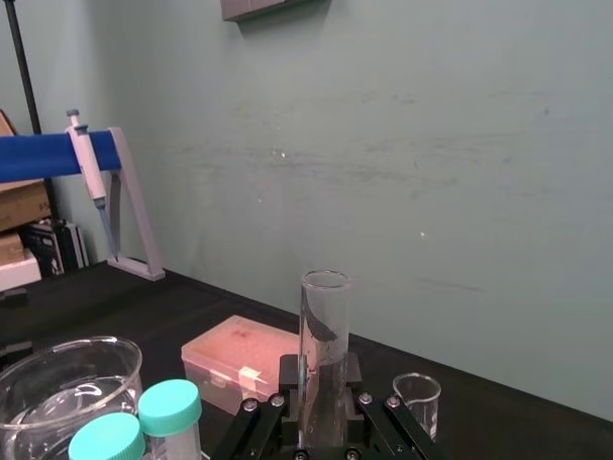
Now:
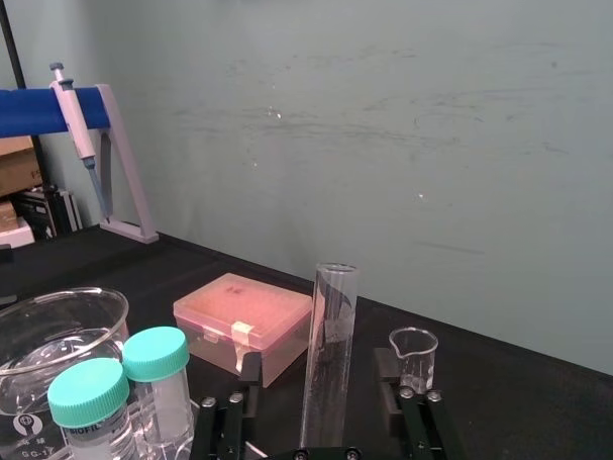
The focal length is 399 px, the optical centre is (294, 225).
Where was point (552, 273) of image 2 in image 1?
[555, 312]
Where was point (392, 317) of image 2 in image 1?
[395, 360]
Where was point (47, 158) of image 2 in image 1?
[57, 192]
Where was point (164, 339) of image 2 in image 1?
[178, 393]
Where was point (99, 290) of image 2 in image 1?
[114, 339]
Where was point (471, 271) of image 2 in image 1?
[474, 309]
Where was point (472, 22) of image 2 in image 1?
[467, 71]
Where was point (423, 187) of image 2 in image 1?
[425, 226]
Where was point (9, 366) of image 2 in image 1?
[25, 415]
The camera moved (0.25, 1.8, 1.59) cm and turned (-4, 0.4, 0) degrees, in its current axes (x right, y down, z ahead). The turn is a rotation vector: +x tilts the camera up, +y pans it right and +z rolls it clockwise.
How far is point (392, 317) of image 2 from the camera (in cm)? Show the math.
Match in image 1: (395, 360)
Lens distortion: small
With the camera's turn undone = (395, 360) rotated by (4, -0.4, 0) degrees = (390, 329)
Parallax in y = 329 − 317 = 12 px
Pixels from centre = 329 − 225 = 104 px
Depth = (focal length × move down − pixels from centre × move ahead) ÷ parallax = (399 × 1.8 − 104 × 1.59) ÷ 12 = (718.2 − 165.36) ÷ 12 = 552.84 ÷ 12 = 46.1 cm
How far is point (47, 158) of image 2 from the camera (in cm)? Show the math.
Match in image 1: (57, 192)
Lens distortion: small
With the camera's turn undone = (57, 192) rotated by (4, -0.4, 0) degrees = (51, 164)
Parallax in y = 164 − 158 = 6 px, too small to triangulate
Depth ≈ 174.5 cm
